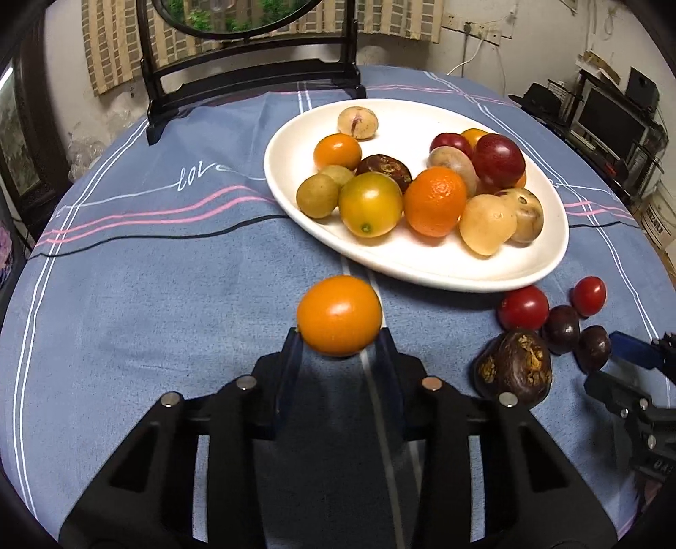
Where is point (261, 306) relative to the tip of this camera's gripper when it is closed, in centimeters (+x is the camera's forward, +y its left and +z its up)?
(0.6, 4.1, 1.4)

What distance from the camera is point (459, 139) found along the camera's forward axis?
0.600 ft

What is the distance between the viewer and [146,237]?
0.163 metres

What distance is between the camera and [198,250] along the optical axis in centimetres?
16.0

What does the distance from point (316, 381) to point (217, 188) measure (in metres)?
0.158

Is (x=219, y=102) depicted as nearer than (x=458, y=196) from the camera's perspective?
No

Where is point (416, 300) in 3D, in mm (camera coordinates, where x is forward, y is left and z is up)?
(139, -43, -18)

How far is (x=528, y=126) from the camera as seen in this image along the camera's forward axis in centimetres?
32.8

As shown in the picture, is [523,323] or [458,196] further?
[458,196]

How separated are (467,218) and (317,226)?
91 mm

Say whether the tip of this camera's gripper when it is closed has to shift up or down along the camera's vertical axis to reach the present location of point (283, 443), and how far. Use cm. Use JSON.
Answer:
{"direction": "down", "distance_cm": 4.4}

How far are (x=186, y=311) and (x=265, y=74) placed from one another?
40.0cm

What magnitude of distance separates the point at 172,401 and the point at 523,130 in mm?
524

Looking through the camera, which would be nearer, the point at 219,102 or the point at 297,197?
the point at 297,197

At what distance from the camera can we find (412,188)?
14.2cm

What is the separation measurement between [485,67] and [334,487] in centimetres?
145.3

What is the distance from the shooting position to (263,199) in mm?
170

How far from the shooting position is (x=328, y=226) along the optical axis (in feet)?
0.525

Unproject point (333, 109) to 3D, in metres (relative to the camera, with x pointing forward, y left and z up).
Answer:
(0.234, 0.004, 0.164)

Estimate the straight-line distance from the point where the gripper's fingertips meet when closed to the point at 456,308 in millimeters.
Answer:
69

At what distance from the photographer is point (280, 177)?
164 mm

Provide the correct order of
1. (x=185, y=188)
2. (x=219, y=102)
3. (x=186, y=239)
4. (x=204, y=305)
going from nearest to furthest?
(x=204, y=305), (x=186, y=239), (x=185, y=188), (x=219, y=102)

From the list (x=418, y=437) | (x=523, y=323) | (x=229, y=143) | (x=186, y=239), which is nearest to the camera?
(x=418, y=437)

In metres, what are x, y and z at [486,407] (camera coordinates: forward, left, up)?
(0.068, -0.051, -0.048)

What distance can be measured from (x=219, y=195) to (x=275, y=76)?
0.307 metres

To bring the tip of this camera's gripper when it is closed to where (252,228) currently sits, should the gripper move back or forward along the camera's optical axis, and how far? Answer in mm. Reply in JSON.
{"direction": "forward", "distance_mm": 31}

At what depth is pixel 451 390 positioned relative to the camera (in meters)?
0.072
